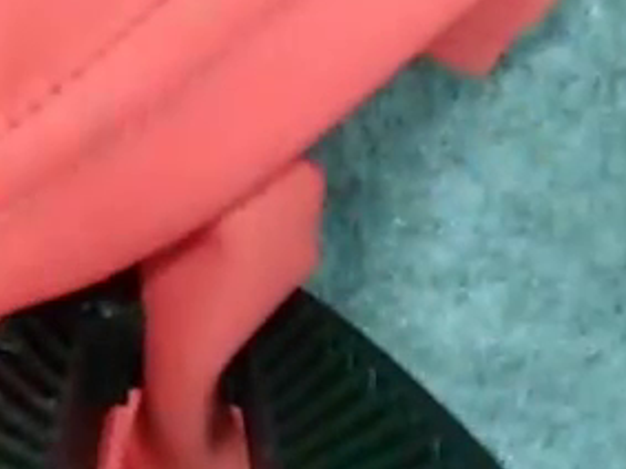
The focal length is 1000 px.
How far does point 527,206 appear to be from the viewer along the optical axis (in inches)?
4.97

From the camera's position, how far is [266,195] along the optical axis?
103 millimetres

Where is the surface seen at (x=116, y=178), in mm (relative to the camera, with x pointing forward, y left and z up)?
(100, 20, 6)

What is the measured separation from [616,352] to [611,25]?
43mm

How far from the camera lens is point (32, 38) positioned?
0.102 m

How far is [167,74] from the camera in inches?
3.85

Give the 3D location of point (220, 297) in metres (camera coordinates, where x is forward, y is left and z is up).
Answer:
(0.107, 0.010, -0.007)

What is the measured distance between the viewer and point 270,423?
104mm

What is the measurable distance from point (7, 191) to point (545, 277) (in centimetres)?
6.8

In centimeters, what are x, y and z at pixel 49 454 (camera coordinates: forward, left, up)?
(9.6, 2.5, -2.1)

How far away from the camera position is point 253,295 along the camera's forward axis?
10.8 centimetres

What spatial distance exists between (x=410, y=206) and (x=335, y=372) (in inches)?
1.06

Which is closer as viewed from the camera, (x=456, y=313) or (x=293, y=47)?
(x=293, y=47)

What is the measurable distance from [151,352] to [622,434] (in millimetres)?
67

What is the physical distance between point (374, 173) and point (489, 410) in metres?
0.037

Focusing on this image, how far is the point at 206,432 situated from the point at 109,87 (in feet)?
0.140

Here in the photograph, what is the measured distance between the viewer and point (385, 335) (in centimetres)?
13.3

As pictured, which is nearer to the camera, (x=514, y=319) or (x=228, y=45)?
(x=228, y=45)

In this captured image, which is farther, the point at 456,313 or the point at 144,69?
the point at 456,313

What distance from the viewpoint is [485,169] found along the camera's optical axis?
12.4cm

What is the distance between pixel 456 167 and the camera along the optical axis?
0.124m
